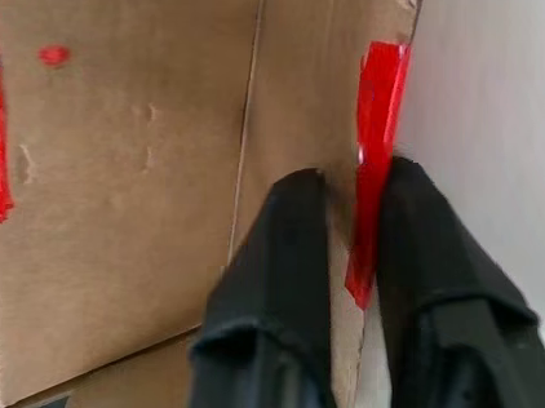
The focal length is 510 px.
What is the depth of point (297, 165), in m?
0.105
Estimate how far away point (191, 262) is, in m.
0.136
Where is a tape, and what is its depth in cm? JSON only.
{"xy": [376, 136], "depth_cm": 8.3}
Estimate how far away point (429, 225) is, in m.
0.072
